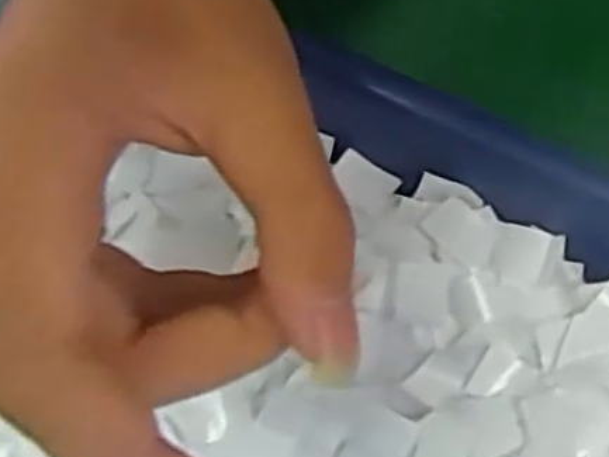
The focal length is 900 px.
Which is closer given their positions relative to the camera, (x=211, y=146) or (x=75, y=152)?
(x=75, y=152)

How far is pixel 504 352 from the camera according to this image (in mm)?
262

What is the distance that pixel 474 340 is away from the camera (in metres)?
0.264

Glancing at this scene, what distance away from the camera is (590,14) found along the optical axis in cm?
30.7

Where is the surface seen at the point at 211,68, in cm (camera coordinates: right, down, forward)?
(-1.8, -3.3, 19.2)

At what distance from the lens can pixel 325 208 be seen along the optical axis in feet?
0.617

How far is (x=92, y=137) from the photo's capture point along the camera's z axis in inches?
6.75

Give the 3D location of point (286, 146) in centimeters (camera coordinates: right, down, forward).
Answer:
(-0.3, -1.7, 19.2)

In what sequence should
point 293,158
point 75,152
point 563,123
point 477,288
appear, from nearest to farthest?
point 75,152, point 293,158, point 477,288, point 563,123

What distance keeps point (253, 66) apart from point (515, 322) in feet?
0.376

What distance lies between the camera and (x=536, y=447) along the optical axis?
251 mm

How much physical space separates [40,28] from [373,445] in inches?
5.75

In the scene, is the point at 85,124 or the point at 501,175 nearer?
the point at 85,124

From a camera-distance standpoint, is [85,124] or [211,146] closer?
[85,124]

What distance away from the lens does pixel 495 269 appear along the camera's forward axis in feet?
0.863

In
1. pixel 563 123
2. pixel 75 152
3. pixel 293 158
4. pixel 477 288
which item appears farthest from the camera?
pixel 563 123

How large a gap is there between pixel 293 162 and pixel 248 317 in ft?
0.108

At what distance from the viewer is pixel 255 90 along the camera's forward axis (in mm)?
194

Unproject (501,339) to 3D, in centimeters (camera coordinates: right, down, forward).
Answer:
(5.8, 3.3, 26.2)

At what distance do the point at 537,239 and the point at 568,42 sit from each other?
0.297 feet

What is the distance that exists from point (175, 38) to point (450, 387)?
12.9 centimetres

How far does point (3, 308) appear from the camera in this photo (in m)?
0.166

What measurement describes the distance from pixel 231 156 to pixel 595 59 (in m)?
0.173
